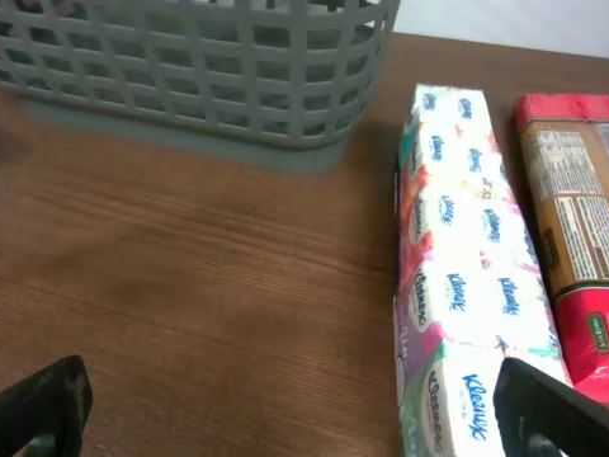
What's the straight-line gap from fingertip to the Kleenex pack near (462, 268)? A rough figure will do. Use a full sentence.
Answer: Measured at the fingertips, my distance to the Kleenex pack near (462, 268) is 14 centimeters.
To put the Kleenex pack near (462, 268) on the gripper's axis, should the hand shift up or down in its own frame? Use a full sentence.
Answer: For pointing at the Kleenex pack near (462, 268), the required vertical shift in the gripper's frame is down.
